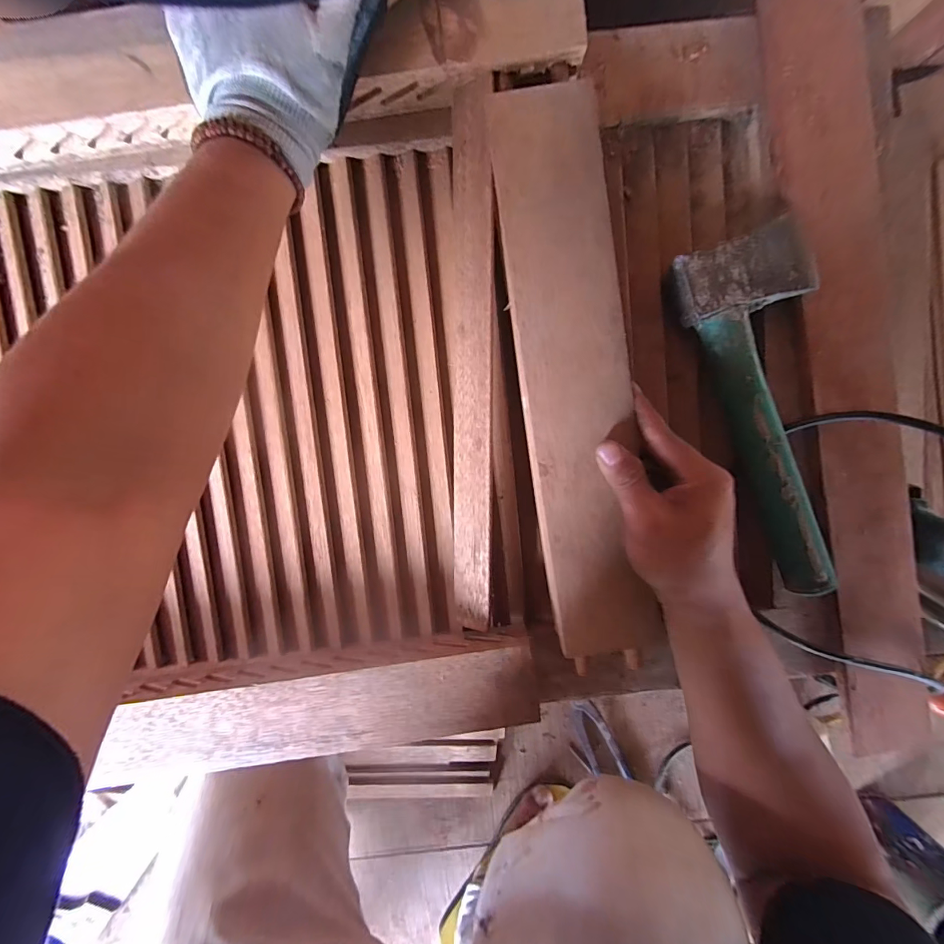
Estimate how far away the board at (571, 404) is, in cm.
28.5
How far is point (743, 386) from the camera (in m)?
0.291
